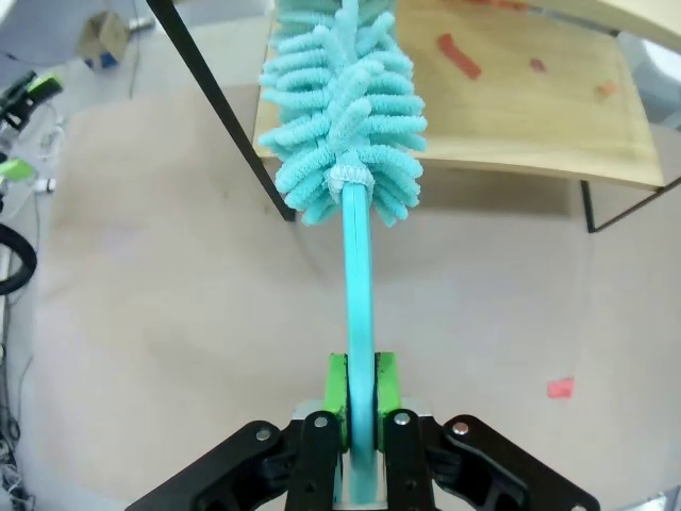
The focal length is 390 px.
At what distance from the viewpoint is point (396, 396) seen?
0.382ft

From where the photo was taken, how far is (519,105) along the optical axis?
0.972ft

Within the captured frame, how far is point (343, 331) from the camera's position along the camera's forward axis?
42.9 centimetres

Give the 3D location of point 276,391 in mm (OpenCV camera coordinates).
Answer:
(-72, 146, 420)

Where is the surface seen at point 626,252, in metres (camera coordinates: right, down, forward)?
(0.395, -0.016, 0.422)

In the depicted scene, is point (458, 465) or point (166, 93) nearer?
point (458, 465)

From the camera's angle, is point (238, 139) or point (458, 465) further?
point (238, 139)

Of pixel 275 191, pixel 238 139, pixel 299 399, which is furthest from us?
pixel 299 399

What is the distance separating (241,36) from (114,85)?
74.6 cm

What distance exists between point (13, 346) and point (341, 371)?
6.263 ft

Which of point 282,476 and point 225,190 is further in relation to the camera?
point 225,190

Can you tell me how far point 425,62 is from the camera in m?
0.309

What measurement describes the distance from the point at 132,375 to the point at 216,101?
38.0cm

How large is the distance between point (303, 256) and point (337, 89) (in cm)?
32.6

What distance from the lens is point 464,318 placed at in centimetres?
42.3

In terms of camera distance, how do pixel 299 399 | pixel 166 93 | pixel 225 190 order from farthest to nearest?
pixel 166 93 → pixel 225 190 → pixel 299 399

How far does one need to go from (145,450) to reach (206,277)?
247 mm

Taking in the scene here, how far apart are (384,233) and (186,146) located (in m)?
0.296

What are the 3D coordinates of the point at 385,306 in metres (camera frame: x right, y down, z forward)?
(0.054, 0.047, 0.431)

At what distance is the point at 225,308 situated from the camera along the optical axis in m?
0.442

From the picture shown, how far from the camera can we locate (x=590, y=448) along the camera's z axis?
379 millimetres

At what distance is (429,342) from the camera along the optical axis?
1.380 ft

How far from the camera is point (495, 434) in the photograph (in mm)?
92
